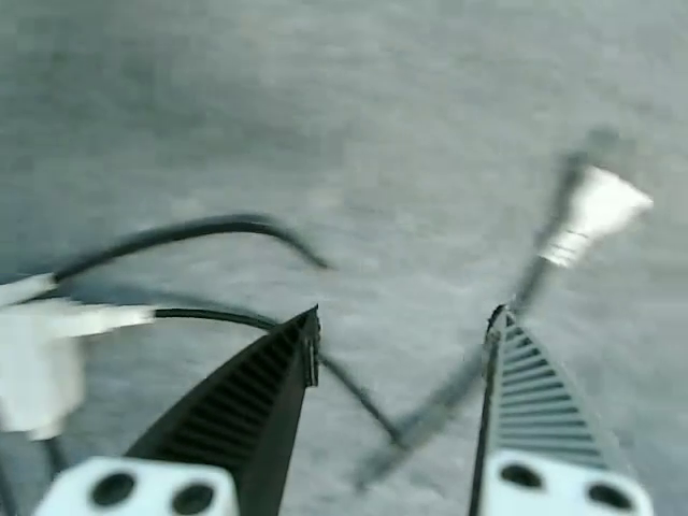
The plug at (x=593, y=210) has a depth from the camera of 16.5 centimetres.
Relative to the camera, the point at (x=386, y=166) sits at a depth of 17.5 centimetres.
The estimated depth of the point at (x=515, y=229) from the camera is 17.5 centimetres.
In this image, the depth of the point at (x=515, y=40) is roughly 16.2 centimetres.
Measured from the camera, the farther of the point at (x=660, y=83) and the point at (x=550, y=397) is the point at (x=660, y=83).
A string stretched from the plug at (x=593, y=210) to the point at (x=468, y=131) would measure 5.0 centimetres.
